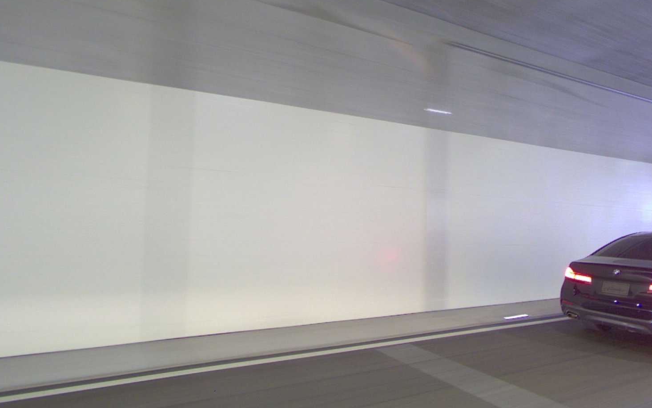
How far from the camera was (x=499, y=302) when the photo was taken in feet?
26.9

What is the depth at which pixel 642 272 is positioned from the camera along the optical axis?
15.1 feet

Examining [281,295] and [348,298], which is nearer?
[281,295]

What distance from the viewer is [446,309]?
7.45 metres

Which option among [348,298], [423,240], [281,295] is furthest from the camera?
[423,240]

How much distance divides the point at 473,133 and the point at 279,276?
4501mm

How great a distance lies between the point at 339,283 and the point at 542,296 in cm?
274

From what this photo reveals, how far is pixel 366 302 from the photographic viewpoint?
22.3 ft

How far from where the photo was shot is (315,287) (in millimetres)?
6330

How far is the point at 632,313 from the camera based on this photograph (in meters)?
4.50

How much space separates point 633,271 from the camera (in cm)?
464

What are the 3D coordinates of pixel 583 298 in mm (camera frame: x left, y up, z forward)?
(-2913, -1022, 4901)

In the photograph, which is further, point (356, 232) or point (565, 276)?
point (356, 232)

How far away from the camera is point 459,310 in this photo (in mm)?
7471

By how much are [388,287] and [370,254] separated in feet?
2.06

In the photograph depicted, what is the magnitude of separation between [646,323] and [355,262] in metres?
3.64

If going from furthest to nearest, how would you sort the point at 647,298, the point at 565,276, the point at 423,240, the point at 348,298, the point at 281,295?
the point at 423,240
the point at 348,298
the point at 281,295
the point at 565,276
the point at 647,298

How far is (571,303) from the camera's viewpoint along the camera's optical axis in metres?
4.99

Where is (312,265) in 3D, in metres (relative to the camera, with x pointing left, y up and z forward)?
(0.19, -0.86, 6.34)

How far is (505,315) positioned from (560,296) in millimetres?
1990

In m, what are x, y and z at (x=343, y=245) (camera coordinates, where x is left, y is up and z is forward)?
(-0.26, -0.60, 6.60)

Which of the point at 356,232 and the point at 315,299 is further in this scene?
the point at 356,232

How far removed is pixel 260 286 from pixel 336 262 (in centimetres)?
123
